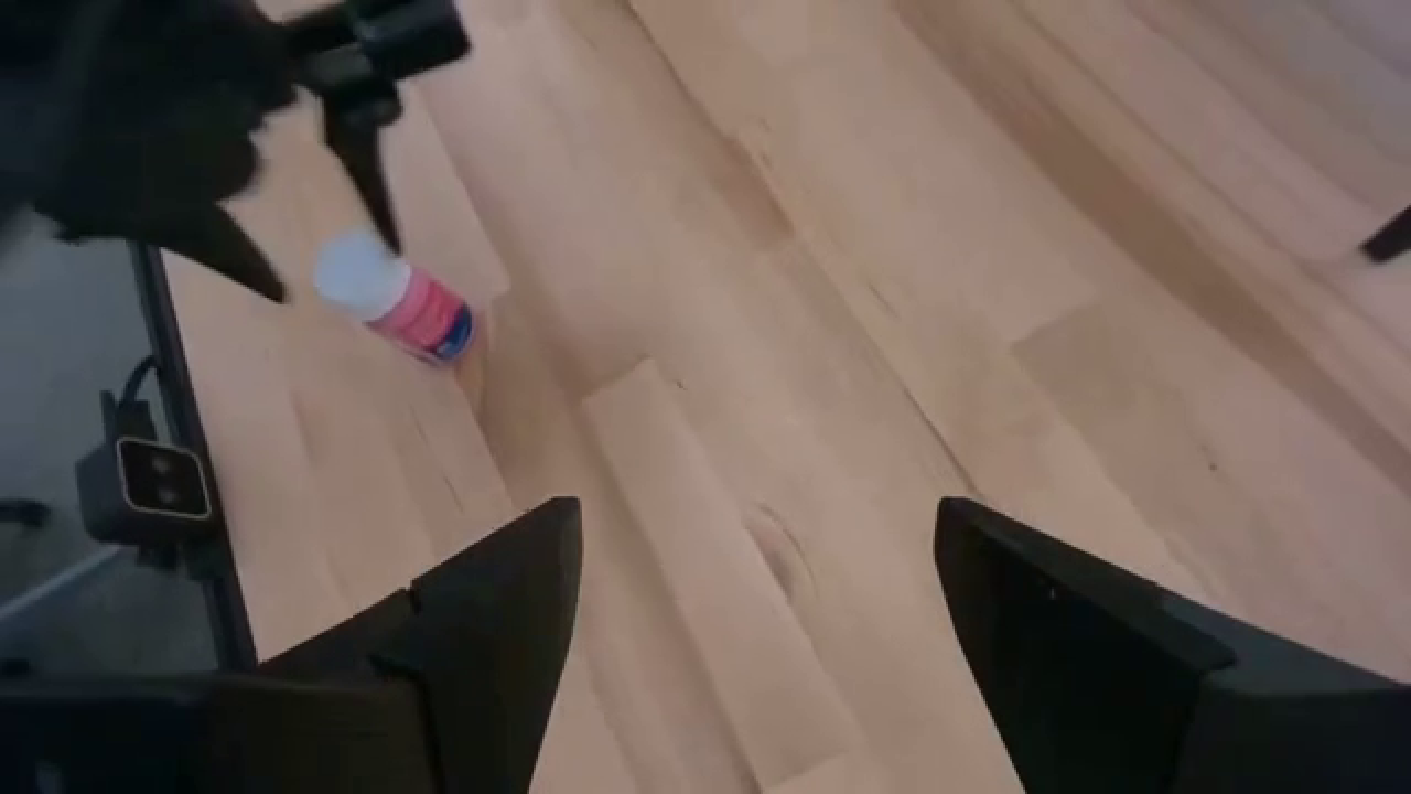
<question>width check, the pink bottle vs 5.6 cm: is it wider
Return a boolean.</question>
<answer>false</answer>
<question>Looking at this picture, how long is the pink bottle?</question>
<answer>8.1 cm</answer>
